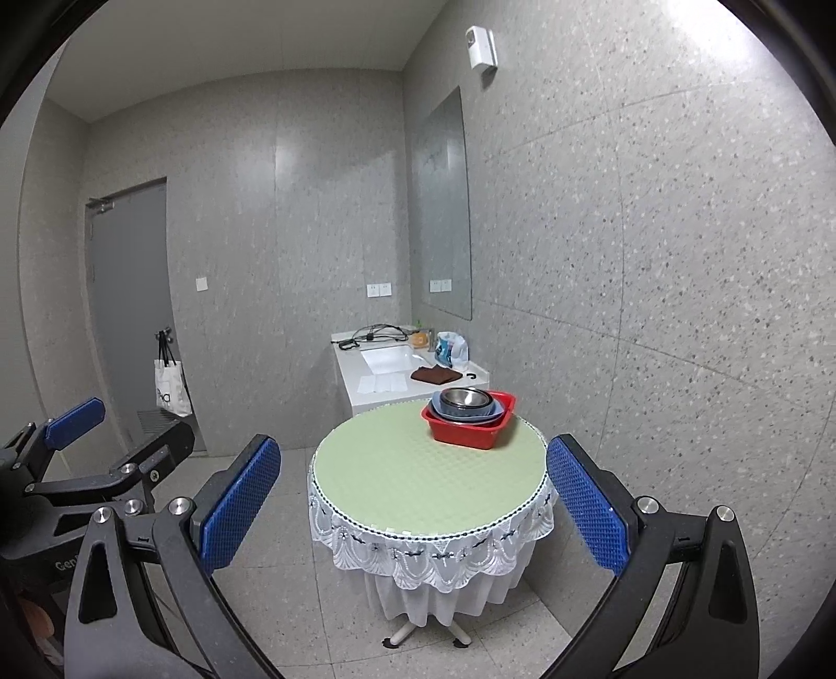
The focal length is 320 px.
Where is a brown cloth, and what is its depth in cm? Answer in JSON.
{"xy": [433, 375], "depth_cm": 144.7}
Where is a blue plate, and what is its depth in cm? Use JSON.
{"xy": [497, 409], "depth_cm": 78.6}
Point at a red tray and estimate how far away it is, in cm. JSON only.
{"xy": [480, 437], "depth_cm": 73.9}
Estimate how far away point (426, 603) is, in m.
0.553
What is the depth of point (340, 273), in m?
2.145
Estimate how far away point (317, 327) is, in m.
2.169
